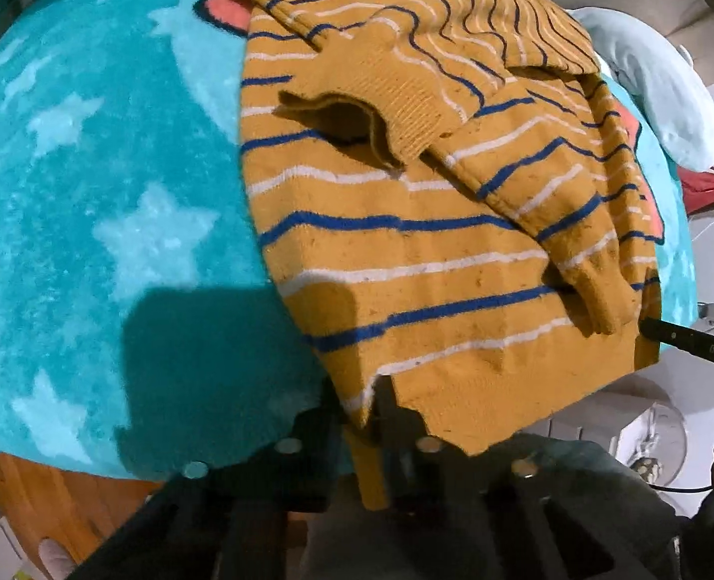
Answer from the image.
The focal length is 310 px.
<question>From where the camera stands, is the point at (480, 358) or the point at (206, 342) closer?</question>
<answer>The point at (206, 342).</answer>
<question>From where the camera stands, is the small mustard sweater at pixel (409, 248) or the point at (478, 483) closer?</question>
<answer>The point at (478, 483).</answer>
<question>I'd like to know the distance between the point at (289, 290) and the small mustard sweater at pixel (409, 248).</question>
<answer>About 2.0 inches.</answer>
